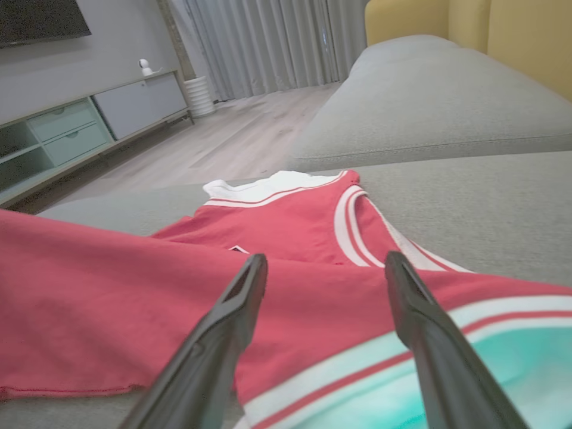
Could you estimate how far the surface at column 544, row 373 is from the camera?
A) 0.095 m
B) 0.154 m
A
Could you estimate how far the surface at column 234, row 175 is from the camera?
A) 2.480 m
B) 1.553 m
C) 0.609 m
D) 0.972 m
B
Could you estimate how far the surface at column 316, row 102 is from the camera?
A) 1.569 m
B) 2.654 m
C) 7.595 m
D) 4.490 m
B
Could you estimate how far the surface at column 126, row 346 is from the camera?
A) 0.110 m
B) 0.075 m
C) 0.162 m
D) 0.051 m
C
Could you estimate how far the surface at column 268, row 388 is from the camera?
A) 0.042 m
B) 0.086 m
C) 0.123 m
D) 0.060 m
C
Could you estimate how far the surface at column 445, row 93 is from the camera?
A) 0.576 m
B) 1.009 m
A
